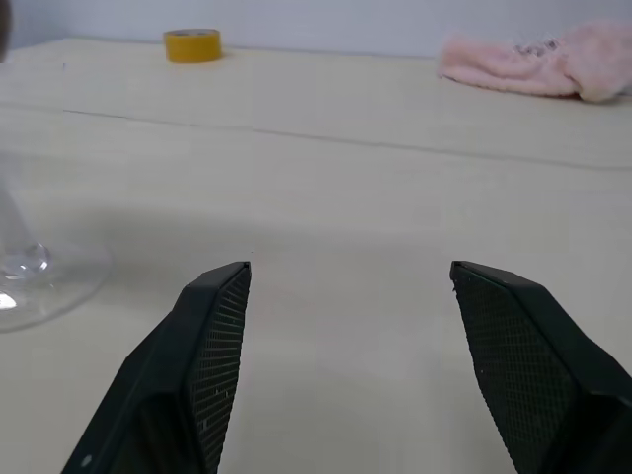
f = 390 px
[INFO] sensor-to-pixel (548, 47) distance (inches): 19.5
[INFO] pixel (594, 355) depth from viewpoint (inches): 2.4
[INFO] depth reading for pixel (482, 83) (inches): 20.4
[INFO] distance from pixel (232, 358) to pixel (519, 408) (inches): 2.2
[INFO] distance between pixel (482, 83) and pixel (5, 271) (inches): 21.9
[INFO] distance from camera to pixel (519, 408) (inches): 2.8
